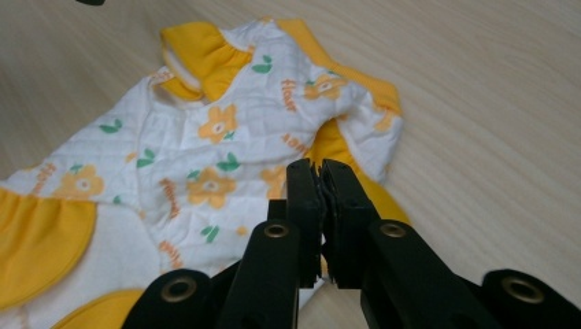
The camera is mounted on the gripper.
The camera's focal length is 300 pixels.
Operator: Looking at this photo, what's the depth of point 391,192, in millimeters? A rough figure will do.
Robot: 189
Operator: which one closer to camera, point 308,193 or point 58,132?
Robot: point 308,193
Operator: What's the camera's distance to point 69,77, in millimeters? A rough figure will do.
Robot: 243
